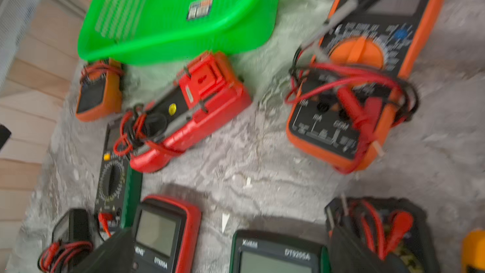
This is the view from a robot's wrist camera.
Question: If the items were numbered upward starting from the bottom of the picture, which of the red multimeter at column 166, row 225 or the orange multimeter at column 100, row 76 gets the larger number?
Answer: the orange multimeter

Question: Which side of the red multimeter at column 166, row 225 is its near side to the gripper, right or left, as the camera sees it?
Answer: right

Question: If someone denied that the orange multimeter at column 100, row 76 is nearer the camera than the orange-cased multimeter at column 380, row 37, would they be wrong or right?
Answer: right

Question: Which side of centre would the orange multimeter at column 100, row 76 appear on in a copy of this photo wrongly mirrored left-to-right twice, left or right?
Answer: left

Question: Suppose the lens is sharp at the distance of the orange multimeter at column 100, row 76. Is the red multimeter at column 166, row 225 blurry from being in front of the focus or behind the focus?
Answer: in front of the focus

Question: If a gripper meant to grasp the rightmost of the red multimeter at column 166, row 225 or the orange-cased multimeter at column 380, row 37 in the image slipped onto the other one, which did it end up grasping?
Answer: the red multimeter

